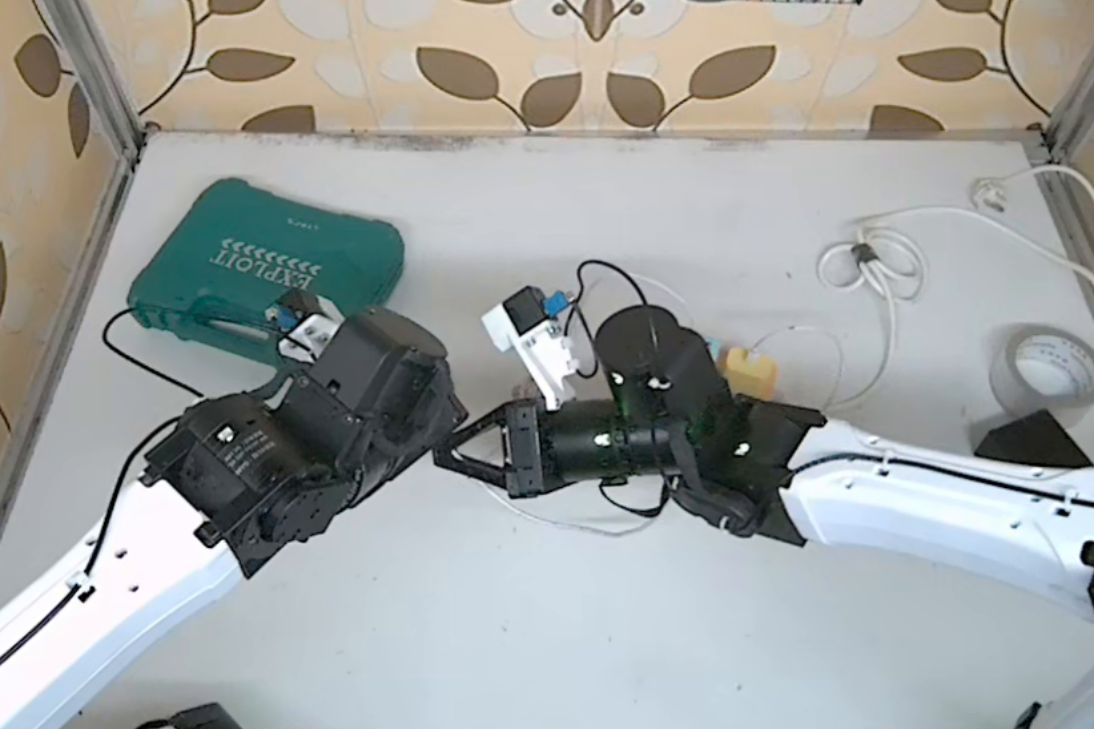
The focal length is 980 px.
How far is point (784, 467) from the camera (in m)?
0.59
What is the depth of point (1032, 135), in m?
1.26
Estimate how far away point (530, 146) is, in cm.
122.8
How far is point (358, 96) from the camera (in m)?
1.22
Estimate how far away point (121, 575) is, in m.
0.46
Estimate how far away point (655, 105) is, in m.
1.23
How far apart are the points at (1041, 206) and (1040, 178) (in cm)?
6.3
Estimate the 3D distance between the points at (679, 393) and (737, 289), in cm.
49.8
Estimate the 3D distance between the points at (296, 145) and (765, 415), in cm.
77.2
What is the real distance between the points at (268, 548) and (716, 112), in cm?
88.1
